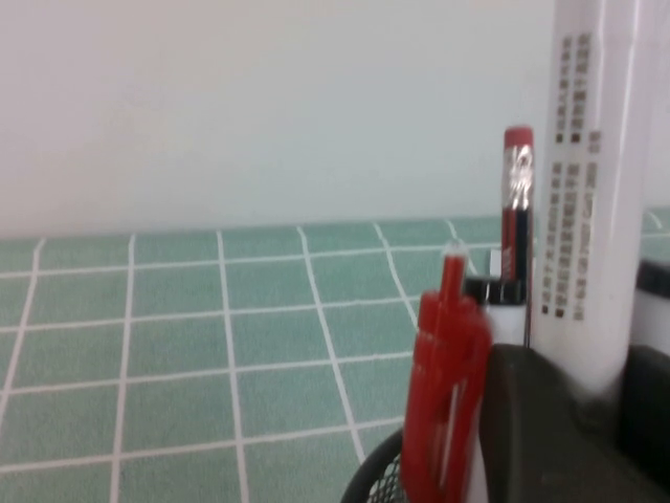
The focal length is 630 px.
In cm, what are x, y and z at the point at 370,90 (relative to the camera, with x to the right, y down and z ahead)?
(2.6, -10.5, 39.5)

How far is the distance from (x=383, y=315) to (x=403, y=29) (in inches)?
6.72

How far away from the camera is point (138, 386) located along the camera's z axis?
29.8 cm

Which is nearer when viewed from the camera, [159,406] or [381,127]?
[159,406]

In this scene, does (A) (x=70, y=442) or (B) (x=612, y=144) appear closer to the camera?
(B) (x=612, y=144)

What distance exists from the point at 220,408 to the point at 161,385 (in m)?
0.032

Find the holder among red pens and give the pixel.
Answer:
(445, 389)

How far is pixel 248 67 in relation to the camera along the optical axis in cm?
37.4

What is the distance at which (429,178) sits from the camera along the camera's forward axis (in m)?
0.438

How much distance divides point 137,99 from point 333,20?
0.122m

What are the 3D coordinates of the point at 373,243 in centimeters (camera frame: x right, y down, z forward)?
(2.9, -1.1, 41.6)

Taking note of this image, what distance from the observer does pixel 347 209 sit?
1.443ft

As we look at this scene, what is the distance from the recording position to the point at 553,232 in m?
0.104

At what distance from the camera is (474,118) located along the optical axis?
41.7 cm

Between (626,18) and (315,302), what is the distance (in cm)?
27.9

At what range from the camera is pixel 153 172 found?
399 millimetres

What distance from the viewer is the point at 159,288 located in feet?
1.185

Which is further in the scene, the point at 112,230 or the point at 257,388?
the point at 112,230
